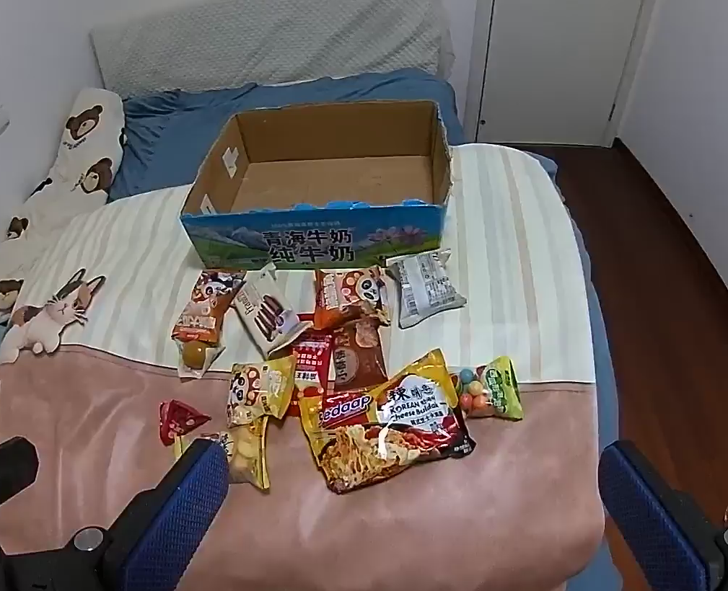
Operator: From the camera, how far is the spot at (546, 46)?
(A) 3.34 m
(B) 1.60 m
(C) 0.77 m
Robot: (B) 1.60 m
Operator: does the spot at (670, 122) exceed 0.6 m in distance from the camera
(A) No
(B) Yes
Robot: (B) Yes
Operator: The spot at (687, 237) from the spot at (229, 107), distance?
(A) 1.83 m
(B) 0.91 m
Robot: (A) 1.83 m
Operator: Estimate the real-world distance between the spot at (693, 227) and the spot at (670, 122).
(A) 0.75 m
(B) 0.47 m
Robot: (B) 0.47 m
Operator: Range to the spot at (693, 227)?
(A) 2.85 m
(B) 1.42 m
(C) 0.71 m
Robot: (B) 1.42 m
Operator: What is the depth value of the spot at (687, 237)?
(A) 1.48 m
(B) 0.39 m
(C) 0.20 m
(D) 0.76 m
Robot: (A) 1.48 m
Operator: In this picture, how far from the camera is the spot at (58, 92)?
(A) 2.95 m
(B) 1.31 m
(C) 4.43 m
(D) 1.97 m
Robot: (B) 1.31 m
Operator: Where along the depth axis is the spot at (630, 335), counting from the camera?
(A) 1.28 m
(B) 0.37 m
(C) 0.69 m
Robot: (A) 1.28 m
